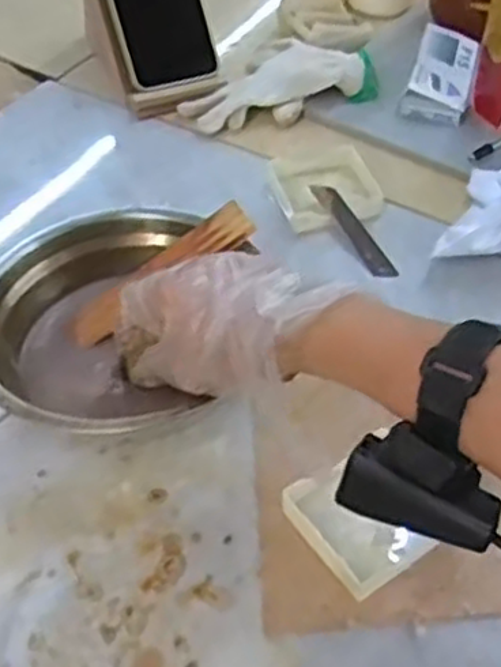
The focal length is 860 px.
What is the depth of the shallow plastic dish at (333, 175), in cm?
68.1
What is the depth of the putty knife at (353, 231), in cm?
64.8
